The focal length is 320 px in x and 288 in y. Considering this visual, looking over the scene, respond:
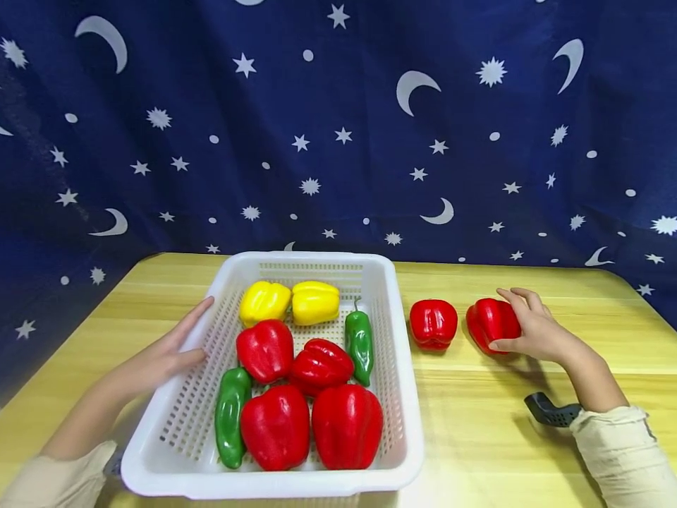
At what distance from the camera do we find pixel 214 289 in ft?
1.537

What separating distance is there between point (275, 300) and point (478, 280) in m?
0.405

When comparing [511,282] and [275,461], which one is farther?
[511,282]

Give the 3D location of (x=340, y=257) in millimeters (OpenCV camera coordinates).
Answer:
(5, 6, 545)

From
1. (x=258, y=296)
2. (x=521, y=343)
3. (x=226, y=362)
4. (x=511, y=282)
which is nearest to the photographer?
(x=521, y=343)

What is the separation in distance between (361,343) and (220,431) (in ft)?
0.670

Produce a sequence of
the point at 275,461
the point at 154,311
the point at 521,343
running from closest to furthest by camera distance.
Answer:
the point at 275,461
the point at 521,343
the point at 154,311

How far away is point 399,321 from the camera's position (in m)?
0.421

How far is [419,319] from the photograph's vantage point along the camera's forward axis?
0.483 m

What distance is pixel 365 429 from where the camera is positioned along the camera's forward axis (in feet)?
1.118

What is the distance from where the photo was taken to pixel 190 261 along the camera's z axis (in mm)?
698

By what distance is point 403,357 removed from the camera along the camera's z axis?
37.6cm

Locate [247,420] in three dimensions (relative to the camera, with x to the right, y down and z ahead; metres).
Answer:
(-0.097, 0.198, 0.357)

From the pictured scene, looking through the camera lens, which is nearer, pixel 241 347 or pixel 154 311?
pixel 241 347

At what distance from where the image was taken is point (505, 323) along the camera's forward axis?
1.527 ft

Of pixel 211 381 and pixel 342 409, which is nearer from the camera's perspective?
pixel 342 409

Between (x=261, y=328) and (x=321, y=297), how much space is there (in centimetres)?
10.8

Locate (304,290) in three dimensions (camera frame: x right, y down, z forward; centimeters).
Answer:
(-5.3, 6.4, 52.0)

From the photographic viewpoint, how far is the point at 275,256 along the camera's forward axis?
54.5 cm

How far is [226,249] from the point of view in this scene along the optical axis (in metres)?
0.693

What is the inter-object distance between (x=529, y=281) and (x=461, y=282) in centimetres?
13.8

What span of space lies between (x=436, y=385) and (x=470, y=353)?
0.086 metres

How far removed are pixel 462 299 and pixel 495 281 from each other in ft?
0.331
